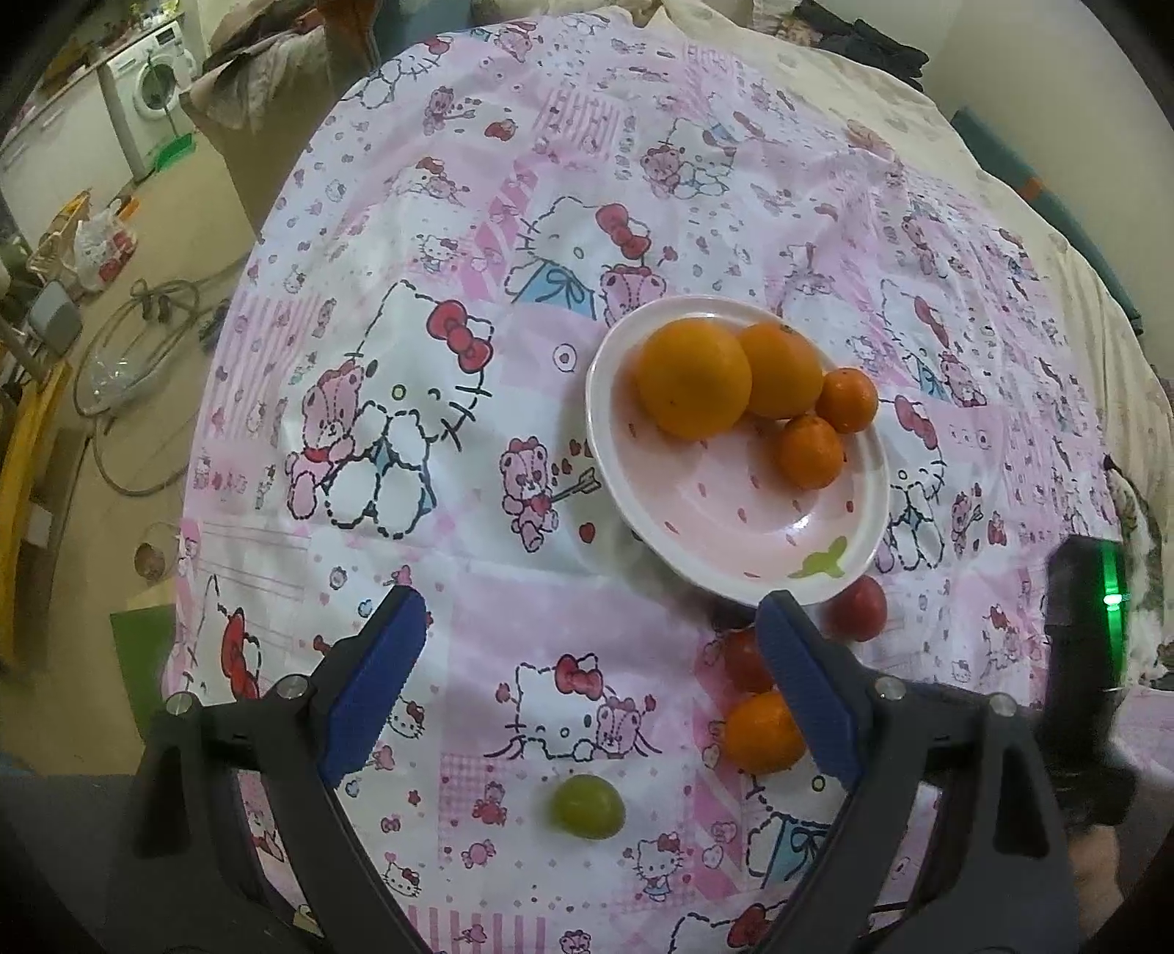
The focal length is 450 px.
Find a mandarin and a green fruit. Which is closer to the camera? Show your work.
Mandarin: pixel (690, 369), depth: about 21.0 cm
Green fruit: pixel (585, 806), depth: about 14.6 cm
Depths: 14.6 < 21.0
Answer: green fruit
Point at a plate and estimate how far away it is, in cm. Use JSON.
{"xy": [711, 505], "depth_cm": 23.9}
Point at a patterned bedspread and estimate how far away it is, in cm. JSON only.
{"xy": [519, 183], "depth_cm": 30.2}
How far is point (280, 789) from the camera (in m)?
0.042
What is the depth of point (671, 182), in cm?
35.0
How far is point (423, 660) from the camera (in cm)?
17.0
